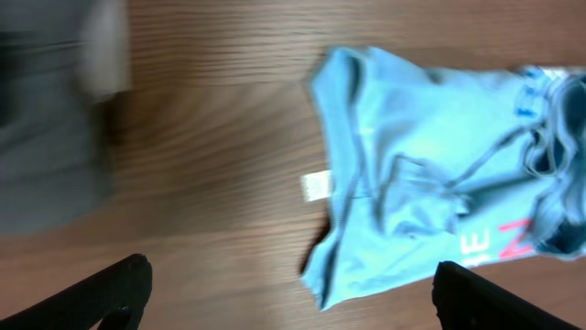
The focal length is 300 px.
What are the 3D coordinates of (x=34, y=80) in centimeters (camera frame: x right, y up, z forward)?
(-11.9, 3.9, 13.4)

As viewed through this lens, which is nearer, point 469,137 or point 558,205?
point 469,137

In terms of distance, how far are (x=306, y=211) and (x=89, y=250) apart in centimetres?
19.0

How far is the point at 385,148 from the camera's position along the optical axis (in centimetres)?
25.8

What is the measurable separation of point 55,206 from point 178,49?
0.420ft

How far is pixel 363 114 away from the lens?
9.83 inches

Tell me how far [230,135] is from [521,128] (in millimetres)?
265

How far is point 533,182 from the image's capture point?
292 mm

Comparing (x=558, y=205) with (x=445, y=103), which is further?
(x=558, y=205)

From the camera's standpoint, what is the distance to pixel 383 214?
269mm

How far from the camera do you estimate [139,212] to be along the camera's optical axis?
24.9 centimetres

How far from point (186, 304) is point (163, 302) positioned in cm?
2.1

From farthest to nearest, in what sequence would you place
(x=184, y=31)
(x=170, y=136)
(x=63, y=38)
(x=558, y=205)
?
1. (x=558, y=205)
2. (x=170, y=136)
3. (x=184, y=31)
4. (x=63, y=38)

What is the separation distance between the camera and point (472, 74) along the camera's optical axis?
0.842 ft

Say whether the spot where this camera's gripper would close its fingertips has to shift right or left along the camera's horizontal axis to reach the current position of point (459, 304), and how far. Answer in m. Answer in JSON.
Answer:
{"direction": "right", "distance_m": 0.047}

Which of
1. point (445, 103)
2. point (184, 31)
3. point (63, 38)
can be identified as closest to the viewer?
point (63, 38)

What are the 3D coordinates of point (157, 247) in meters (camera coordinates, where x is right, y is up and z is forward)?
(-0.120, -0.072, 0.262)

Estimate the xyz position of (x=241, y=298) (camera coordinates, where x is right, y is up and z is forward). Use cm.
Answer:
(-5.2, -13.2, 29.5)

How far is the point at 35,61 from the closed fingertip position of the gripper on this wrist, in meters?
0.146

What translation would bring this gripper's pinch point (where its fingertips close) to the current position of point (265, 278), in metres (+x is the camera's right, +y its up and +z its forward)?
(-0.027, -0.077, 0.197)

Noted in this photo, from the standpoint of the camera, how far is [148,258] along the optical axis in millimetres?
264

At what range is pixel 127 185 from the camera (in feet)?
0.787

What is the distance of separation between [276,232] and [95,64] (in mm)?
188

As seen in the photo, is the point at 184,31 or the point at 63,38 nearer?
the point at 63,38

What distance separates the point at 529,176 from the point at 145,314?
0.398 meters

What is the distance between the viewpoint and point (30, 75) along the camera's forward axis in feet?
0.438

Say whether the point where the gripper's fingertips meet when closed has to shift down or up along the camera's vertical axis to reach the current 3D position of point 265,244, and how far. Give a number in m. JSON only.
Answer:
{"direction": "down", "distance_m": 0.040}
